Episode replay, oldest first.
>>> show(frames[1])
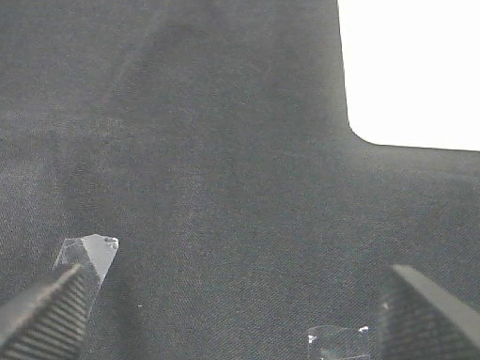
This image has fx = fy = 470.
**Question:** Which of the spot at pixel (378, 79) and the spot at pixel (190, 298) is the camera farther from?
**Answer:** I'd go with the spot at pixel (378, 79).

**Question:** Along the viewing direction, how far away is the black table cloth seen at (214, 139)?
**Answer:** Close to 49.7 cm.

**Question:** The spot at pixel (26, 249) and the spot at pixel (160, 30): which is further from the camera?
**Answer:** The farther one is the spot at pixel (160, 30).

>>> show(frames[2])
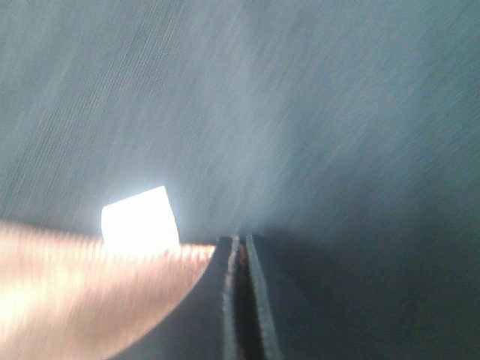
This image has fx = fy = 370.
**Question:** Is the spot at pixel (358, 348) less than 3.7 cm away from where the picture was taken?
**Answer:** No.

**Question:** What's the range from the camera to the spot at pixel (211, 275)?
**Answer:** 8.9 cm, roughly.

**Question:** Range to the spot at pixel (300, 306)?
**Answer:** It's 7.6 cm away.

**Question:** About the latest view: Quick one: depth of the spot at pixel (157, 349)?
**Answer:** 6.1 cm.

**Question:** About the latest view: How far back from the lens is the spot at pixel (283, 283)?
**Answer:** Close to 8.5 cm.

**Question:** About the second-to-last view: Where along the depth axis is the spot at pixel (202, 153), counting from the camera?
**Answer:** Somewhere near 48.6 cm.

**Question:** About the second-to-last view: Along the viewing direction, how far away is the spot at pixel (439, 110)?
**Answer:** Somewhere near 52.4 cm.

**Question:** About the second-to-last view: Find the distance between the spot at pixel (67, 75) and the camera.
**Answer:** 56.1 cm, roughly.

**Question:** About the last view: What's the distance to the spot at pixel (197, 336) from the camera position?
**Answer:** Depth: 6.5 cm.

